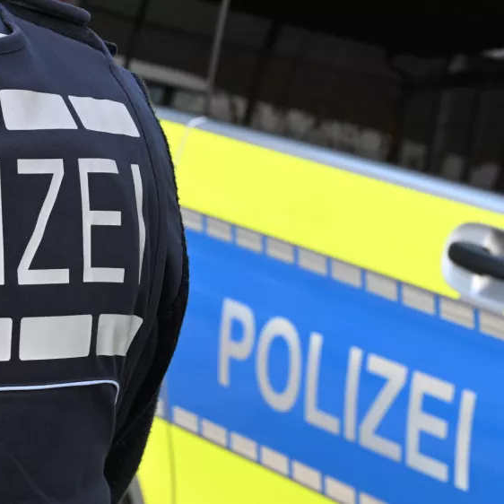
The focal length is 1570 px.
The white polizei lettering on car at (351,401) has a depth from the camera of 2.07 m.
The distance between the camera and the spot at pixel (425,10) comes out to 2.11 m.
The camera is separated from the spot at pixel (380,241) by 2.06 m.
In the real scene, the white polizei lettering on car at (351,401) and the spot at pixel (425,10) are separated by 0.53 m, point to point.
